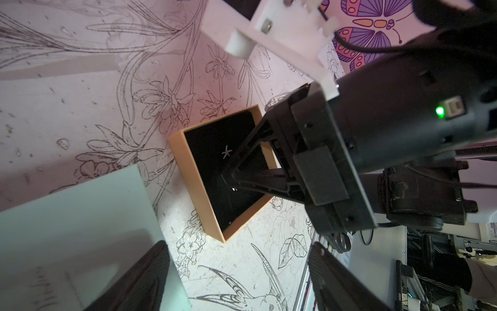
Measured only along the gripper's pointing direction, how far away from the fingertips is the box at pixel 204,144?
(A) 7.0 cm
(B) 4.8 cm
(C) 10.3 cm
A
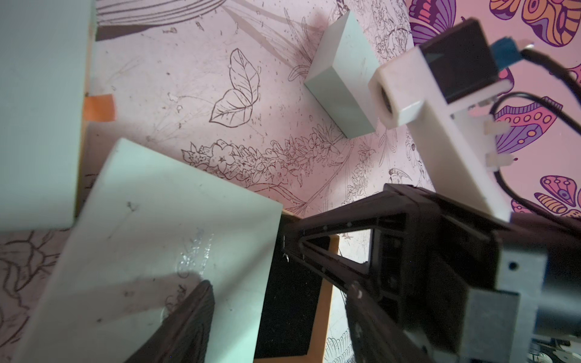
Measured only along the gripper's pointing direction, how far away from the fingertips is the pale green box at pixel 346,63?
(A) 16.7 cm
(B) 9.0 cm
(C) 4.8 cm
A
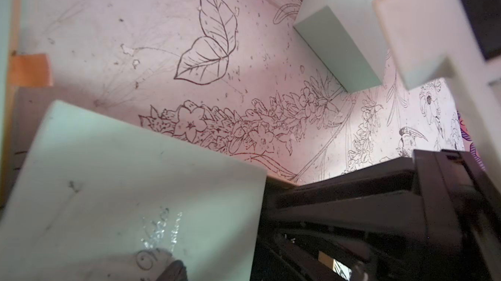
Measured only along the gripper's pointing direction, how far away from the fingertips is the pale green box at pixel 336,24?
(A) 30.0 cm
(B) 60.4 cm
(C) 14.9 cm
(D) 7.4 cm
C
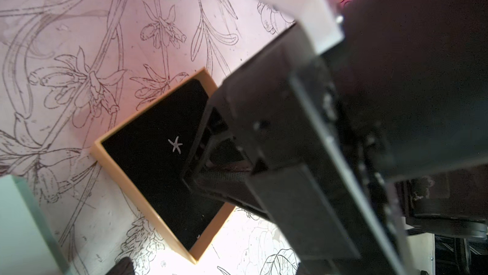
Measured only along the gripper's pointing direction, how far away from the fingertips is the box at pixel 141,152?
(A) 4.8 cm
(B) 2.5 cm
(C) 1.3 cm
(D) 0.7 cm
A
